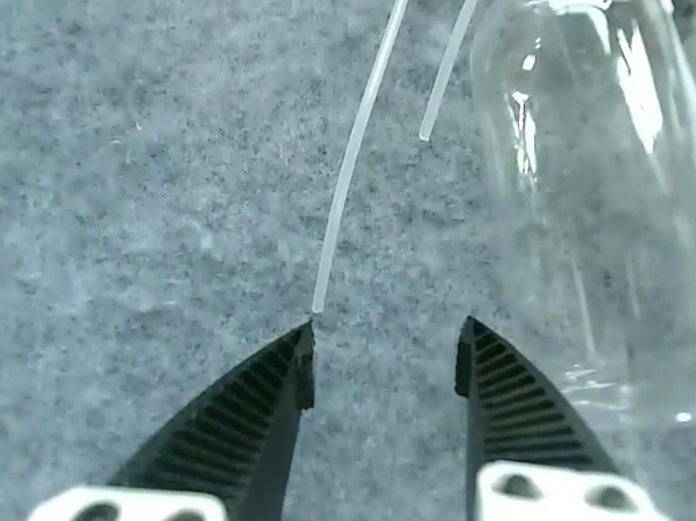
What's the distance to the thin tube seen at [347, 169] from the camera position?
I'd say 139 mm.
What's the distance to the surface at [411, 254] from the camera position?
I'd say 136 mm.
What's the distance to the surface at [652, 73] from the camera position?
I'd say 135 mm.
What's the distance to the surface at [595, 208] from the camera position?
I'd say 134 mm.
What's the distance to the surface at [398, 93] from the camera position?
I'd say 140 mm.
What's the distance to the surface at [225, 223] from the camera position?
I'd say 140 mm.
